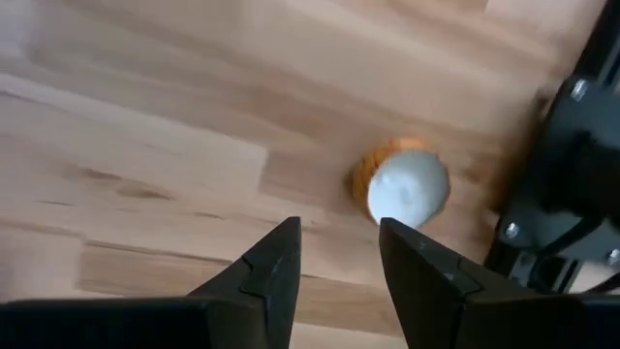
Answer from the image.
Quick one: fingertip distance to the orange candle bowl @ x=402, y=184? 0.110 m in a straight line.
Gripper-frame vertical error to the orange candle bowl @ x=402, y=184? Shift 0.024 m down.
